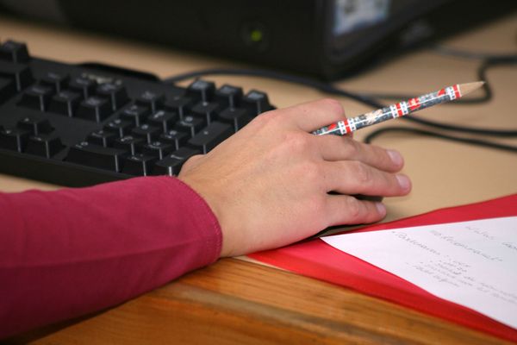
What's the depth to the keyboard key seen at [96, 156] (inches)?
Maybe 34.9 in.
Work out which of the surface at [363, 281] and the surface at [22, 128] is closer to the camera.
The surface at [363, 281], it seems.
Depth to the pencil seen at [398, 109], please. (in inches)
About 34.1 in from the camera.
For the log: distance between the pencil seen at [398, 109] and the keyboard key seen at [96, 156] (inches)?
About 8.2 in, straight-line.
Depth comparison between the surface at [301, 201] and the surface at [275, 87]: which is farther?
The surface at [275, 87] is farther.
